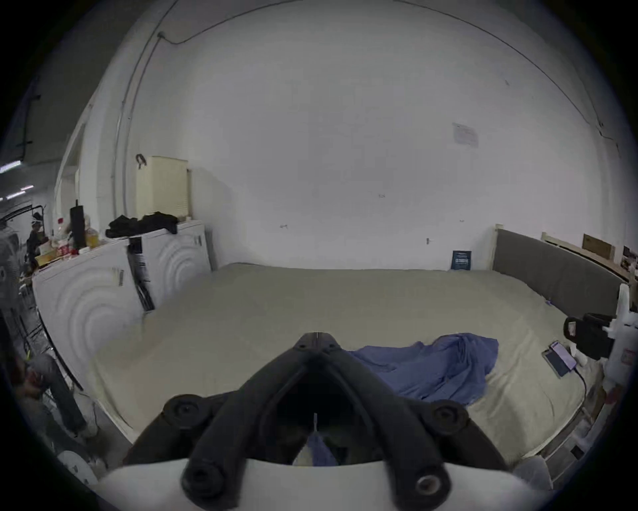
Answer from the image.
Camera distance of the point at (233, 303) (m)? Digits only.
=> 0.748
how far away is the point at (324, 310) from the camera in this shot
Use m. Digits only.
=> 0.714
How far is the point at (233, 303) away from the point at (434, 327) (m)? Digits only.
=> 0.802
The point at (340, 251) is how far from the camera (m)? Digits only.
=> 1.231
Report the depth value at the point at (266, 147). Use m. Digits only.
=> 1.110
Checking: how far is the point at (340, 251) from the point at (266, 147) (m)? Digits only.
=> 0.863
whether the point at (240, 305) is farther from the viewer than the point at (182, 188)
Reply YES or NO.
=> NO.
